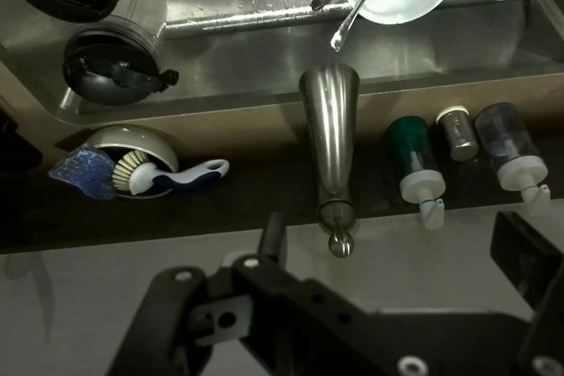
Measured end to end, the small metal cylinder located at (453, 120) is approximately 81 mm.
Width-wise, the small metal cylinder located at (453, 120) comes in at 37 mm.
The distance from the small metal cylinder located at (453, 120) to the brush located at (137, 174) is 448 mm.
